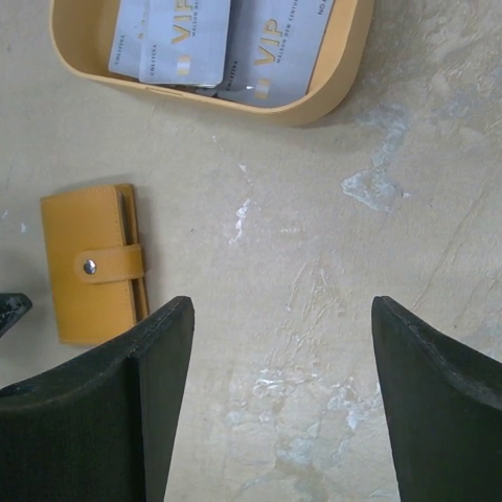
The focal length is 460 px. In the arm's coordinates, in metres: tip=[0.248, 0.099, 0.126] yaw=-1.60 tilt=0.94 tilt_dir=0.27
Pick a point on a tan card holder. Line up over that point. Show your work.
Tan card holder: pixel (88, 217)
Spot straight below the gripper: (359, 282)
Offset right in the image: about -0.173 m
Offset up in the image: about 0.040 m
Image right, in the arm's axes = (cos(yaw), sin(yaw)) = (cos(-1.60), sin(-1.60)) = (-0.029, -1.000)
Image up, in the arm's axes = (-sin(yaw), cos(yaw)) = (1.000, -0.029)
Move = offset right * image right + offset up * image up = -0.173 * (-0.029, -1.000) + 0.040 * (1.000, -0.029) = (0.045, 0.172) m
Target = tip + move = (0.248, 0.099) + (0.045, 0.172) = (0.293, 0.271) m
Length of the move = sqrt(0.045^2 + 0.172^2) = 0.178 m
Lined up before the move (within 0.02 m)? 0.178 >= 0.02, so no
